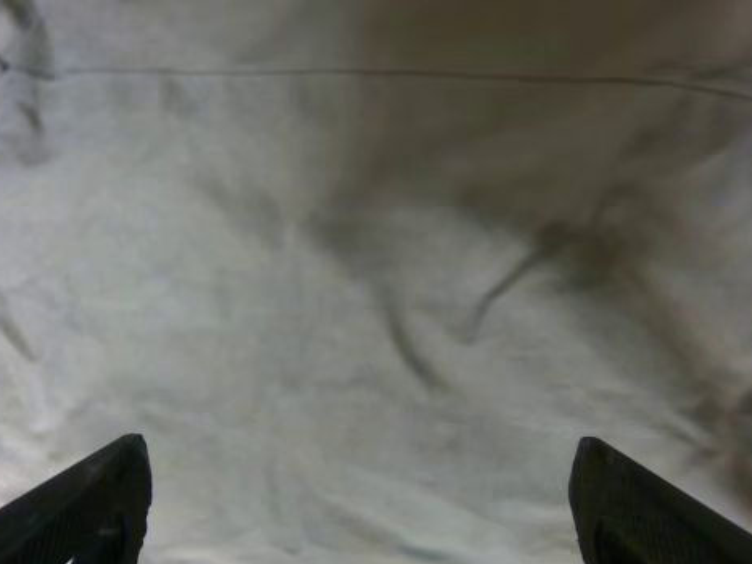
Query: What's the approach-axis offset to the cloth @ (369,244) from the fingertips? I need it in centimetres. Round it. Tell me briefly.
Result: Close to 8 cm.
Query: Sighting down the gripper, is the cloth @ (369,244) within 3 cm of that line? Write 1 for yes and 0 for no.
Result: 1
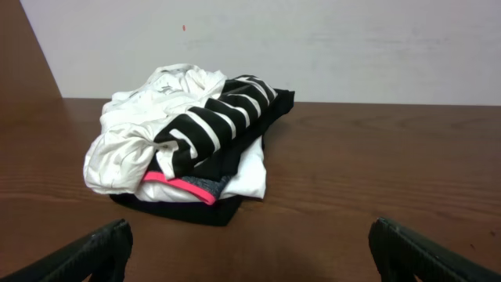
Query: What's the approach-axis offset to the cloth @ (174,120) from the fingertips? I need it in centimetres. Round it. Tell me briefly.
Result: Close to 18 cm.
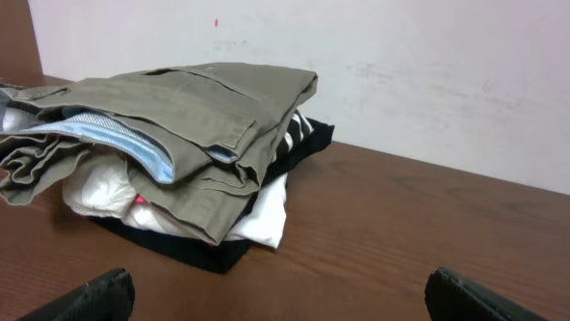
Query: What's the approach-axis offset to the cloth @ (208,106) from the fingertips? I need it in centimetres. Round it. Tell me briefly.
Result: Close to 19 cm.
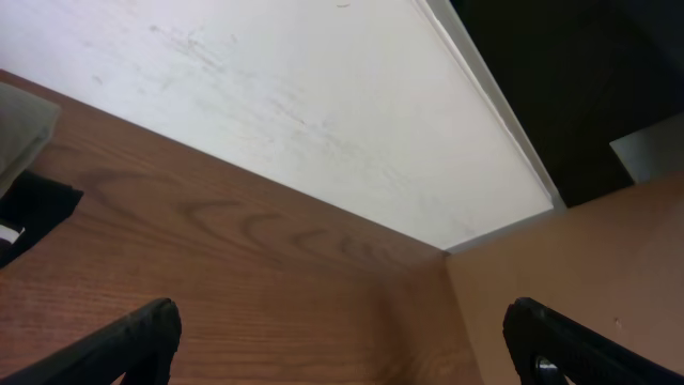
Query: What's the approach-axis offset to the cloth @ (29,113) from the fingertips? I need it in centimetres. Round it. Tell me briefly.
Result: Close to 14 cm.
